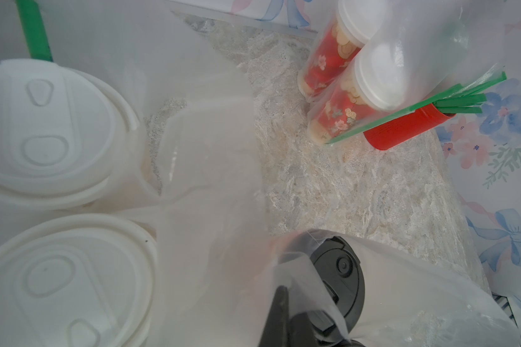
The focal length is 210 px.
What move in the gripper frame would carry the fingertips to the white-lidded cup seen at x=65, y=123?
left 13.8cm, up 5.6cm and forward 6.7cm
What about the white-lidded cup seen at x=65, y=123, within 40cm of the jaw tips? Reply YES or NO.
YES
